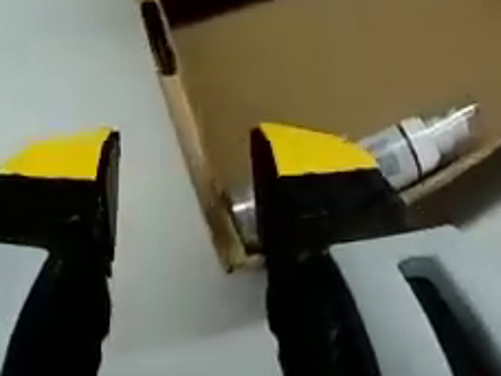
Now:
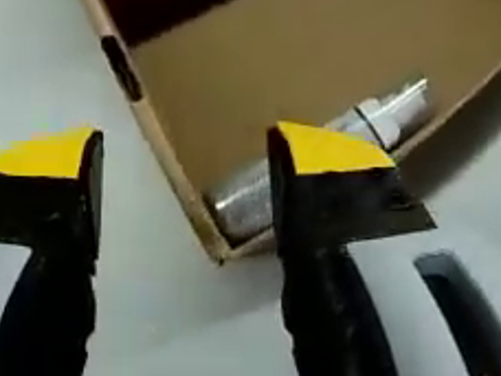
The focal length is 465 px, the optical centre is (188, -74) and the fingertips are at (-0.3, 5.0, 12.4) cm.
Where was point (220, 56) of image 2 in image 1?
[260, 51]
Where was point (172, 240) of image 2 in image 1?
[187, 238]
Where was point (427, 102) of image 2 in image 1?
[471, 130]
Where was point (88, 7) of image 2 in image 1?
out of view
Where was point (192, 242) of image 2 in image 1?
[207, 245]
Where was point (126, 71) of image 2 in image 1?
[162, 44]
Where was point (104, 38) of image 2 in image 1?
[144, 3]
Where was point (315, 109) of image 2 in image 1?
[354, 122]
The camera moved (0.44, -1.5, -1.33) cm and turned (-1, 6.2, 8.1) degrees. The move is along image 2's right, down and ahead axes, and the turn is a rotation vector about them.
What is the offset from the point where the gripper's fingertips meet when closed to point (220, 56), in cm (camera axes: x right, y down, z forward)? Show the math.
Match in image 1: (260, 51)
Lens distortion: small
Without the rotation = (260, 51) rotated by (1, -6.2, -8.1) degrees = (225, 33)
Parallax in y = 33 - 56 = -23 px
Pixels from centre = 33 - (-74) = 107 px
Depth = (focal length * move down - pixels from centre * move ahead) / parallax = (465 * (-1.5) - 107 * (-1.33)) / (-23) = (-697.5 - (-142.31)) / (-23) = -555.19 / (-23) = 24.1 cm
Right of the camera ~ 1.7 cm
Down from the camera ~ 7.0 cm
Offset = (right, down, depth) - fingertips = (1.7, 7.0, 24.1) - (-0.3, 5.0, 12.4) = (2.0, 2.0, 11.7) cm
If I closed now, would that point be between the fingertips? no
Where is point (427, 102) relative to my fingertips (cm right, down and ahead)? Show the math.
Match in image 1: (471, 130)
Lens distortion: too large to triangulate
Depth by eye ~ 21.3 cm
Right of the camera ~ 12.8 cm
Down from the camera ~ 9.5 cm
Offset = (right, down, depth) - fingertips = (12.8, 9.5, 21.3) - (-0.3, 5.0, 12.4) = (13.1, 4.5, 8.9) cm
If I closed now, would that point be between the fingertips? no
